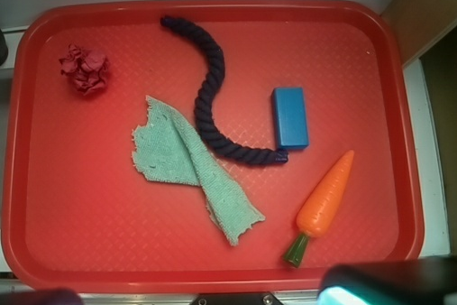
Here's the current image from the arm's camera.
| camera-to-red paper seen at column 86, row 67 distance | 30 cm |
| gripper opening for the red paper seen at column 86, row 67 | 5 cm |
